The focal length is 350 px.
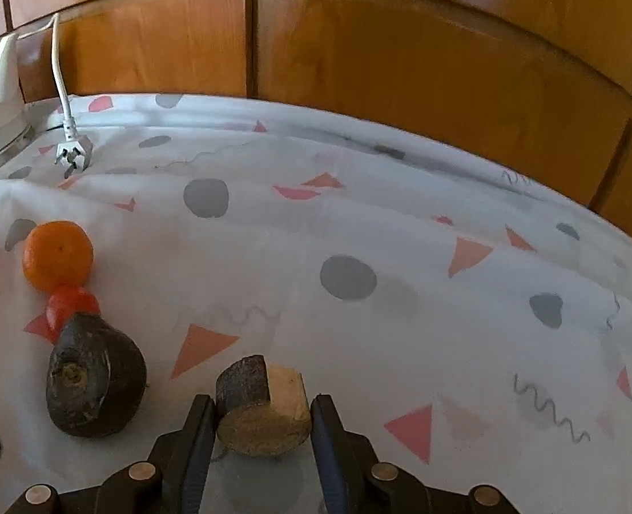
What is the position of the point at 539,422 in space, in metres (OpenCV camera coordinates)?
(0.122, 0.078, 0.142)

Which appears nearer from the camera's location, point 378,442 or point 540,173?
point 378,442

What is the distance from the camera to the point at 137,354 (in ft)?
0.370

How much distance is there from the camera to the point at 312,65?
300mm

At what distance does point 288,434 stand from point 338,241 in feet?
0.396

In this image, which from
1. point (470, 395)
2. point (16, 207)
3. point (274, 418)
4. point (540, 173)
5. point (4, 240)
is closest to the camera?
point (274, 418)

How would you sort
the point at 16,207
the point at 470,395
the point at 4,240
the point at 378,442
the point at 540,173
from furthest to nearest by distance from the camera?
the point at 540,173, the point at 16,207, the point at 4,240, the point at 470,395, the point at 378,442

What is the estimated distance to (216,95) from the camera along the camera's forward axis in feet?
1.095

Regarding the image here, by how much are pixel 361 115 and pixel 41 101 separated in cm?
41.1

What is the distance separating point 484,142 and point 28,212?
1.290ft

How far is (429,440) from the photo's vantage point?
0.132 meters

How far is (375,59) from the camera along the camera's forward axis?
284mm

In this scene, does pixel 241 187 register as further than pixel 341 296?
Yes

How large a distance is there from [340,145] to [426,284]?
17.0 cm

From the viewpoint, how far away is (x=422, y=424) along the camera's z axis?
0.137 m

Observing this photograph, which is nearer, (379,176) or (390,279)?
(390,279)

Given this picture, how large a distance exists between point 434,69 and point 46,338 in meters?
0.351

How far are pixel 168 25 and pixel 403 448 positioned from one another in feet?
1.328

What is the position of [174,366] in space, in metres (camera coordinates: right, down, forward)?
(-0.061, 0.047, 0.138)

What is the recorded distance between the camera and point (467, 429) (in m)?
0.137

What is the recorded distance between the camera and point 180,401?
12.6 cm

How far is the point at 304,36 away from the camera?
0.283 meters

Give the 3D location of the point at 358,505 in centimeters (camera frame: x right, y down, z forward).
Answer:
(1.2, 5.4, 6.3)
